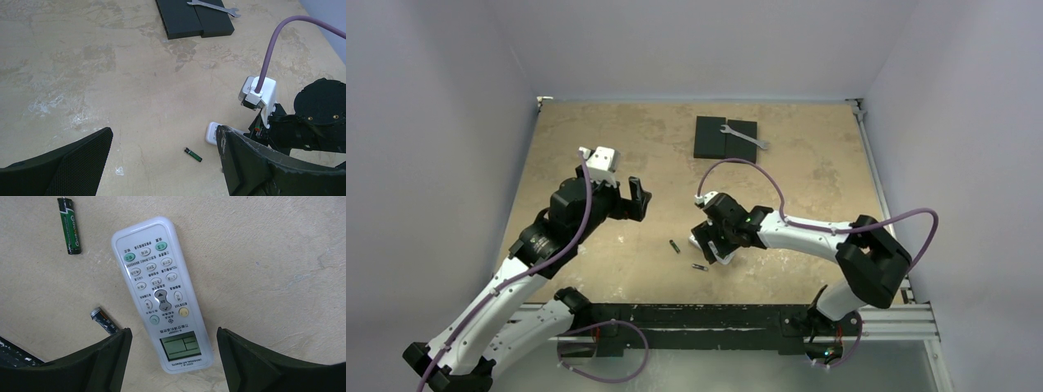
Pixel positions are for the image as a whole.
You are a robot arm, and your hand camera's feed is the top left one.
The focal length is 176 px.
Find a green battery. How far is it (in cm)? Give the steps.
Position in the image: (193, 155)
Edges: (184, 148), (201, 161)
Apparent span = √((201 - 184)² + (161 - 148)²) = 21 px
Physical span ≈ 4.4 cm
Distance from the camera = focal length × physical span / apparent span = 176 × 4.4 / 21 = 36.9 cm
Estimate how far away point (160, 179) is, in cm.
35.9
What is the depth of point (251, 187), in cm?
8.6
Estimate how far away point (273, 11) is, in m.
0.61
